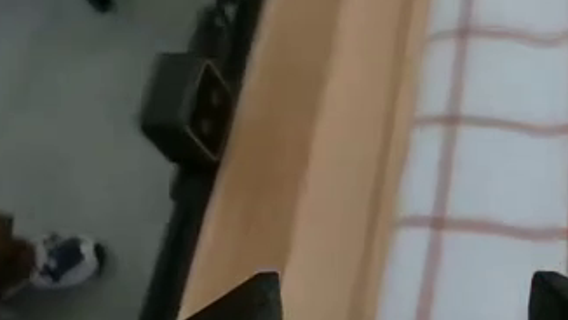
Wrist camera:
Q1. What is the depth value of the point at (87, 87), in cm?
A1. 145.1 centimeters

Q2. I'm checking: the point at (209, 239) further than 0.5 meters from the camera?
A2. no

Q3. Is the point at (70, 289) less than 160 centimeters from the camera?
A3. yes

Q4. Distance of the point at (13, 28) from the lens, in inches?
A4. 63.6 inches

